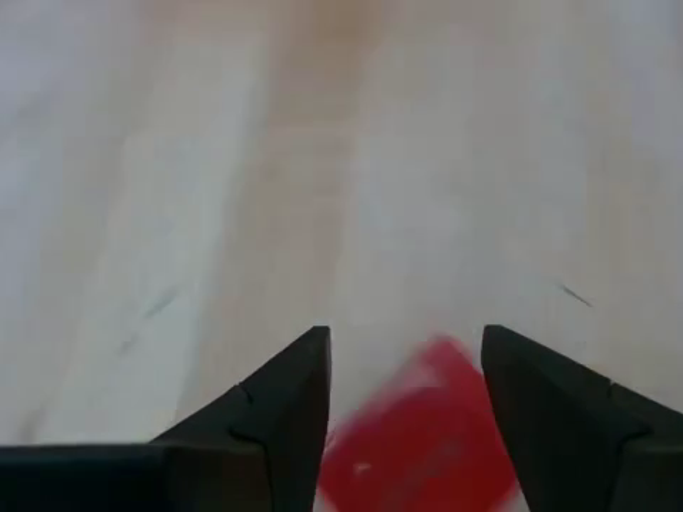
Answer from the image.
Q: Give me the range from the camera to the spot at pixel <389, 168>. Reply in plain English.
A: Measured from the camera, the spot at pixel <389, 168> is 7.2 in away.
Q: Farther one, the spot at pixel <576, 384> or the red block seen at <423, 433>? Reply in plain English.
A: Of the spot at pixel <576, 384> and the red block seen at <423, 433>, the more distant from the viewpoint is the red block seen at <423, 433>.
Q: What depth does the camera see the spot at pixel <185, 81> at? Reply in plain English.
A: In this image, the depth of the spot at pixel <185, 81> is roughly 8.4 in.
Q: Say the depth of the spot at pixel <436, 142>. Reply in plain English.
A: The distance between the camera and the spot at pixel <436, 142> comes out to 7.3 in.
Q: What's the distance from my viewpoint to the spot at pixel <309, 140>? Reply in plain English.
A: The distance from the camera to the spot at pixel <309, 140> is 7.6 in.
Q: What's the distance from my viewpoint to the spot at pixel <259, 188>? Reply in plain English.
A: The scene depth at the spot at pixel <259, 188> is 7.4 in.
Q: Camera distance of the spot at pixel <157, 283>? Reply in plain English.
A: The z-distance from the camera to the spot at pixel <157, 283> is 7.0 in.
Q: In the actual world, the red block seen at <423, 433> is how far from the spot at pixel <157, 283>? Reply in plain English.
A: distance from the red block seen at <423, 433> to the spot at pixel <157, 283> is roughly 4.4 in
